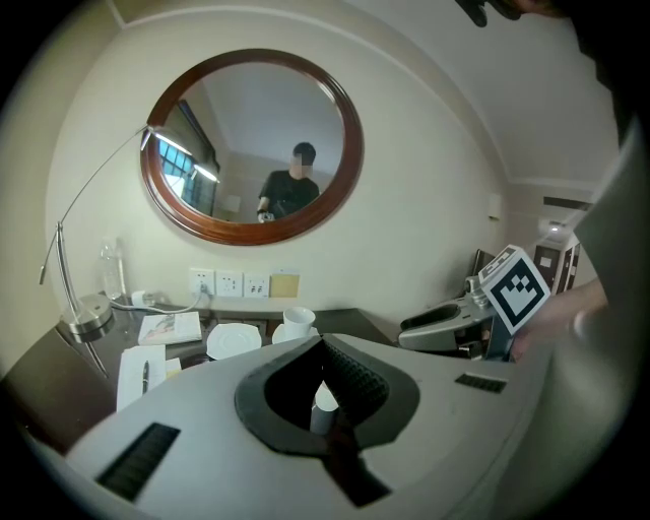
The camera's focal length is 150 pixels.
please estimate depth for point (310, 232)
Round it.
About 54 cm.
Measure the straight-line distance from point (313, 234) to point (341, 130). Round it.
42 cm or so.
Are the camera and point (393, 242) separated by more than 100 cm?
no
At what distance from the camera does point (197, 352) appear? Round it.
Its depth is about 28 cm.
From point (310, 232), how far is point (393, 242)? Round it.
I get 41 cm.
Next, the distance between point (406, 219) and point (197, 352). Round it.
94 cm or so.
